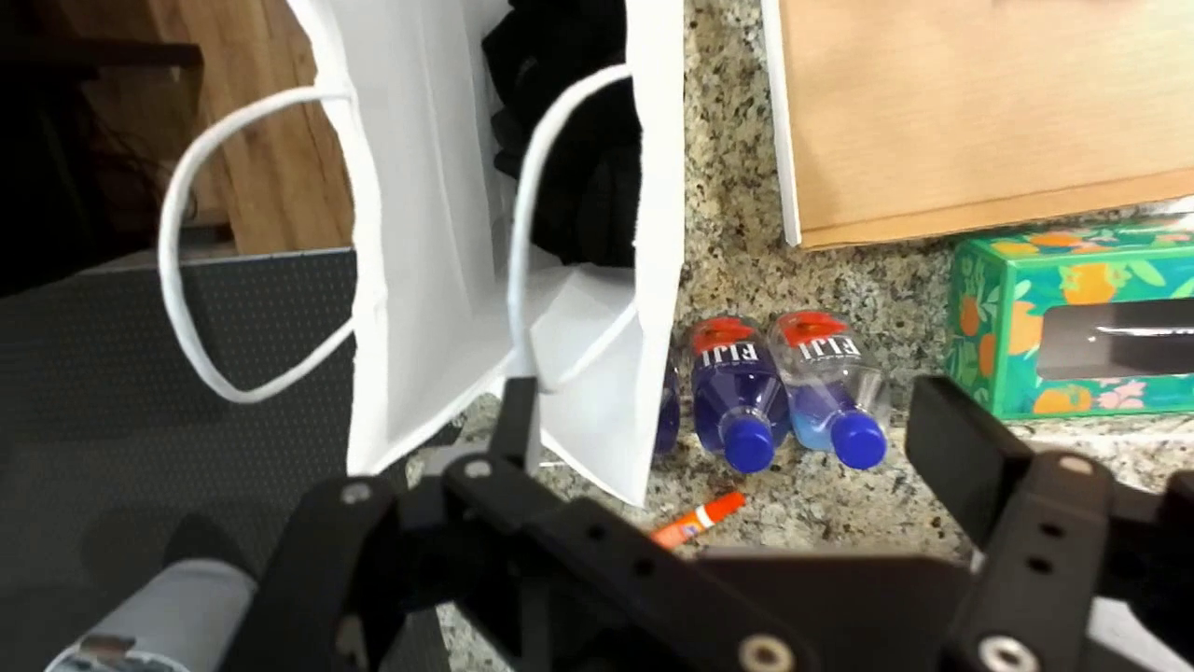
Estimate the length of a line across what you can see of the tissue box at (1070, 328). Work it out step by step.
Physical size: about 13.1 cm
Endpoints: (1066, 230), (1074, 415)
Apparent size = sqrt((1074 - 1066)^2 + (415 - 230)^2) = 185 px
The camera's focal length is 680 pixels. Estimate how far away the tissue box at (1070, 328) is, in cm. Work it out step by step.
Distance = focal length * physical size / apparent size = 680 * 13.1 / 185 = 48.2 cm
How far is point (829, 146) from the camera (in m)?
0.520
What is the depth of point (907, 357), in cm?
58.1
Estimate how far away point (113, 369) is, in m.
1.653
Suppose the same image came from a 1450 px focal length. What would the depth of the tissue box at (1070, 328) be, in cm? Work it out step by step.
Distance = focal length * physical size / apparent size = 1450 * 13.1 / 185 = 102.7 cm
